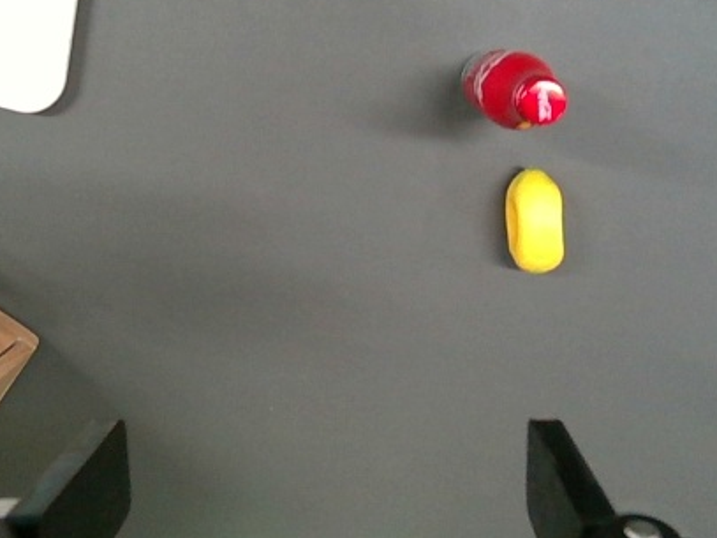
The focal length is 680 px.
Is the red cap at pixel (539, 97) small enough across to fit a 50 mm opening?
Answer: yes
